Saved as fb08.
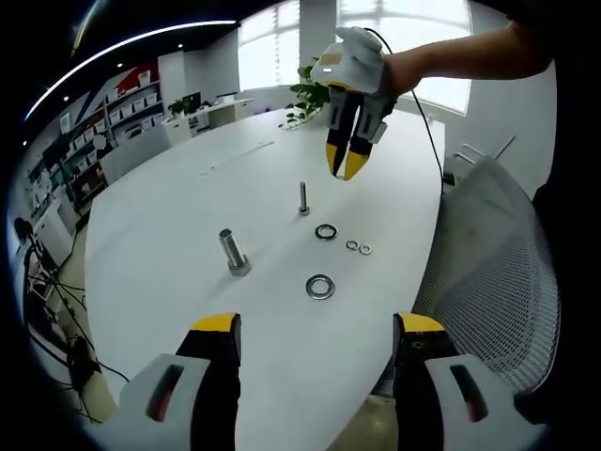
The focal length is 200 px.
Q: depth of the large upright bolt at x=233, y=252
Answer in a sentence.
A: From the lens, the large upright bolt at x=233, y=252 is about 9.2 inches away.
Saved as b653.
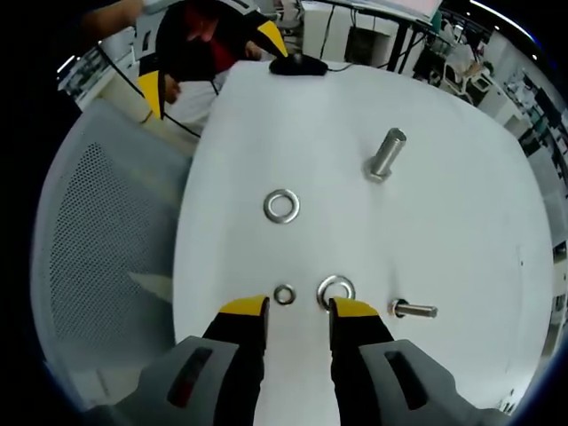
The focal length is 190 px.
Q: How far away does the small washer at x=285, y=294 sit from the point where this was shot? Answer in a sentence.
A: From where the picture was taken, the small washer at x=285, y=294 is about 6.2 inches away.
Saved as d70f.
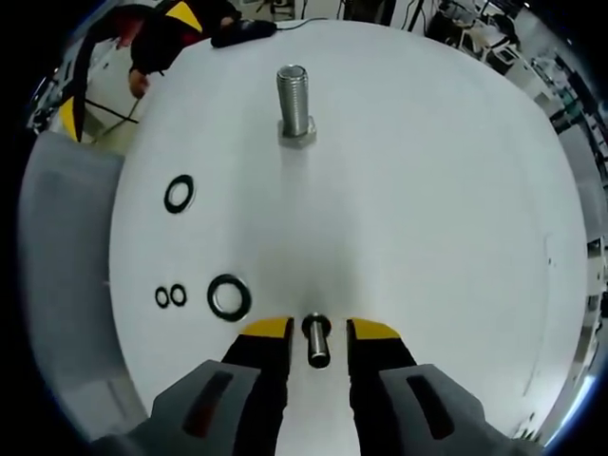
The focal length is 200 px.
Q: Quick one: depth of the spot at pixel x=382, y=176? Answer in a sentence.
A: Seen from the camera, the spot at pixel x=382, y=176 lies at a depth of 5.9 inches.
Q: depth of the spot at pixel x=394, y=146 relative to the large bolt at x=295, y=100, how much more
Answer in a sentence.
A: Measured from the camera, the spot at pixel x=394, y=146 sits behind the large bolt at x=295, y=100 by 1.9 inches.
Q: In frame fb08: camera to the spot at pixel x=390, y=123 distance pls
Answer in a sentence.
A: Relative to the camera, the spot at pixel x=390, y=123 sits at a depth of 39.5 inches.
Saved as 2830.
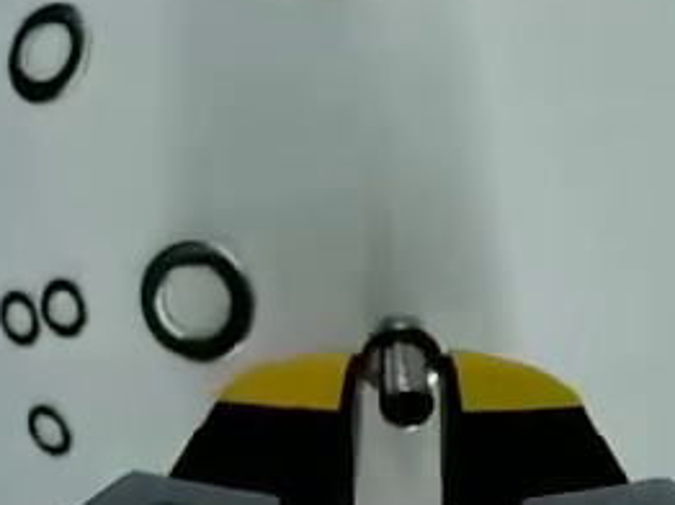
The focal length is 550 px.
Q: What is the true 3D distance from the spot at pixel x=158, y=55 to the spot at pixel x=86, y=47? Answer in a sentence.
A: Measured point to point, the spot at pixel x=158, y=55 and the spot at pixel x=86, y=47 are 1.1 inches apart.
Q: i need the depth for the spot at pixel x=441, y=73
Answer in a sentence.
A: Measured from the camera, the spot at pixel x=441, y=73 is 5.9 inches away.
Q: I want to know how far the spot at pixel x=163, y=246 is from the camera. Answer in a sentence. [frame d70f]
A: From the lens, the spot at pixel x=163, y=246 is about 5.5 inches away.
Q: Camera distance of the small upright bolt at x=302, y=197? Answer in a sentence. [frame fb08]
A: The small upright bolt at x=302, y=197 has a depth from the camera of 13.0 inches.
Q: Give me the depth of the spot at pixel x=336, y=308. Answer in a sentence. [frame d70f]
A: The spot at pixel x=336, y=308 sits 5.2 inches from the camera.
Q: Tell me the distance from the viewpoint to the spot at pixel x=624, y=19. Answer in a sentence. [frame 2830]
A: From the look of it, the spot at pixel x=624, y=19 is 5.6 inches from the camera.
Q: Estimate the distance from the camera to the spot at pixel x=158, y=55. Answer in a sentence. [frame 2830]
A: The spot at pixel x=158, y=55 lies at roughly 6.2 inches from the camera.
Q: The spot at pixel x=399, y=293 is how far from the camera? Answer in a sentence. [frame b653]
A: The camera sees the spot at pixel x=399, y=293 at a depth of 6.0 inches.
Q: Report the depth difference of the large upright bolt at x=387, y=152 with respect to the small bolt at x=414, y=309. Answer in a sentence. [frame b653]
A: The offset in depth of the large upright bolt at x=387, y=152 relative to the small bolt at x=414, y=309 is 1.7 inches.
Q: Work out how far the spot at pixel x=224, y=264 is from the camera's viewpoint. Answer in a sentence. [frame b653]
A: The picture puts the spot at pixel x=224, y=264 at a depth of 6.6 inches.
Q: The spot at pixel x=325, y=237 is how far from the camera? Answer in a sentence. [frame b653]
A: The camera is separated from the spot at pixel x=325, y=237 by 6.9 inches.
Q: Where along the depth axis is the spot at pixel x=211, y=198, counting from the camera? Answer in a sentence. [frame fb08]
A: The range from the camera to the spot at pixel x=211, y=198 is 15.8 inches.
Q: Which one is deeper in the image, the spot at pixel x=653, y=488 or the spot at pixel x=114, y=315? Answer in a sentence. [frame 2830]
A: Checking the spot at pixel x=114, y=315 against the spot at pixel x=653, y=488, the farther from the camera turns out to be the spot at pixel x=114, y=315.
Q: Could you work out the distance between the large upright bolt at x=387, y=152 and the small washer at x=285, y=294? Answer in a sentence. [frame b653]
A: The 3D distance between the large upright bolt at x=387, y=152 and the small washer at x=285, y=294 comes to 6.4 inches.
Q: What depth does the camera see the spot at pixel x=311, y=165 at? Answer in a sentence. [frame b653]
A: The scene depth at the spot at pixel x=311, y=165 is 8.1 inches.
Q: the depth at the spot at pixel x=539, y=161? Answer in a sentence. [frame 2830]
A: Relative to the camera, the spot at pixel x=539, y=161 sits at a depth of 5.8 inches.
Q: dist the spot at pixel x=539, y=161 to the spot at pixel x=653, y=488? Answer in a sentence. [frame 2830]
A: The spot at pixel x=539, y=161 and the spot at pixel x=653, y=488 sit about 4.2 inches from each other.
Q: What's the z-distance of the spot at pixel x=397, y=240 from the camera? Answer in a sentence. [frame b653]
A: The camera is separated from the spot at pixel x=397, y=240 by 6.8 inches.
